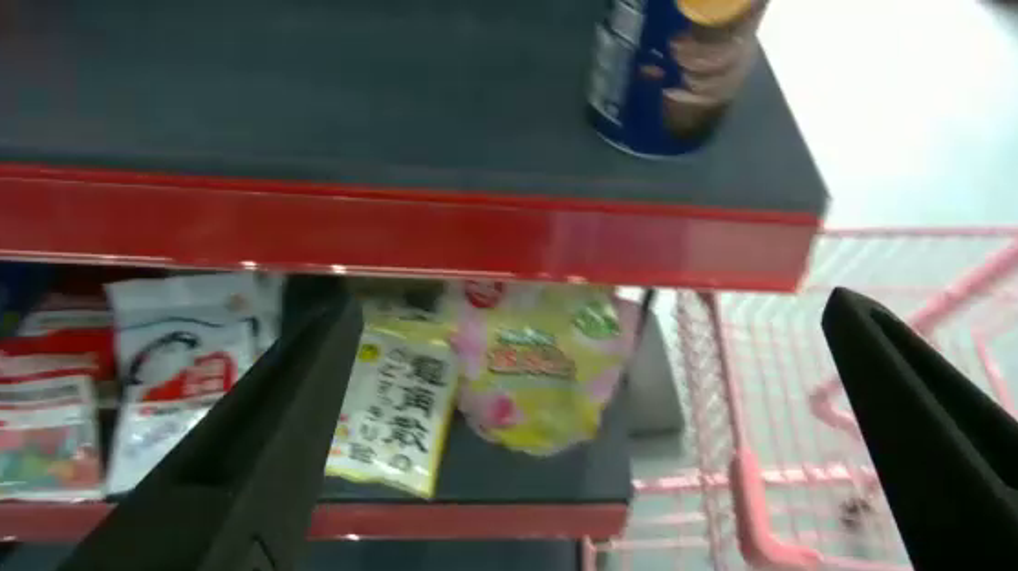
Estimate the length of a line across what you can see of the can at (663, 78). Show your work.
Physical size ≈ 6.3 cm
Edge pixels: (592, 78), (744, 78)
Apparent size = 744 − 592 = 152 px
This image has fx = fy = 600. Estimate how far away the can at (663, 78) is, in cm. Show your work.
Distance = focal length × physical size / apparent size = 600 × 6.3 / 152 = 24.9 cm
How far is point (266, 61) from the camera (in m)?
0.29
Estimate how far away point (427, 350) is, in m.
0.67
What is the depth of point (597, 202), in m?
0.26
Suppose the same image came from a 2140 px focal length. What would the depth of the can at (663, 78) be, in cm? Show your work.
Distance = focal length × physical size / apparent size = 2140 × 6.3 / 152 = 88.7 cm
